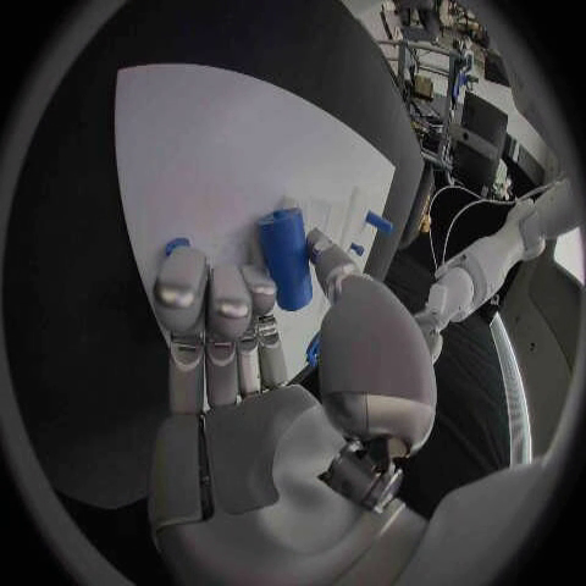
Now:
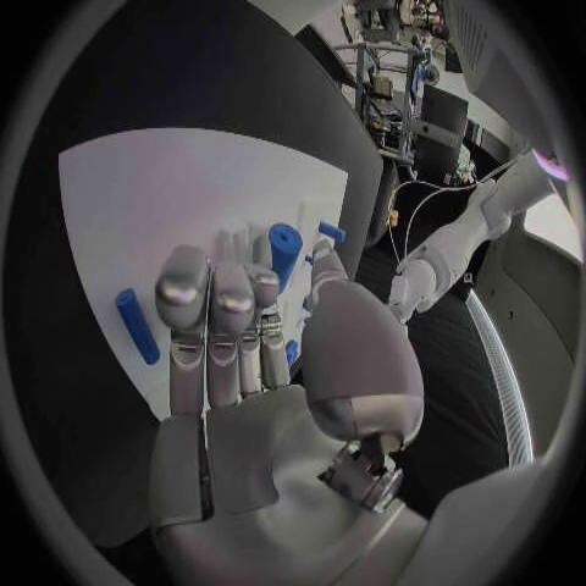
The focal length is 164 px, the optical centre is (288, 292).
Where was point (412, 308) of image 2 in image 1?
[448, 317]
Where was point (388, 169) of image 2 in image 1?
[427, 171]
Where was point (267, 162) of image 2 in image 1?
[327, 136]
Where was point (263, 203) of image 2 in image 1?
[319, 177]
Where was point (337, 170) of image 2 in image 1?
[386, 160]
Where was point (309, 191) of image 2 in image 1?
[361, 175]
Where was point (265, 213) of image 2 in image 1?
[320, 188]
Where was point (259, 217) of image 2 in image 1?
[314, 192]
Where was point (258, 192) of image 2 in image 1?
[316, 164]
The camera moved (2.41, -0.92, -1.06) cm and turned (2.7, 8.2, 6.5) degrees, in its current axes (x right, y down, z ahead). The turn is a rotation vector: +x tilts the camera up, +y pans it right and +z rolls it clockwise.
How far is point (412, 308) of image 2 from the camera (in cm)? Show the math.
In image 1: (448, 317)
Lens distortion: too large to triangulate
Depth by eye ≈ 28.8 cm
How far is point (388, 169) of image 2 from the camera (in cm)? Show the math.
In image 1: (427, 171)
Lens distortion: too large to triangulate
Depth by eye ≈ 103.6 cm
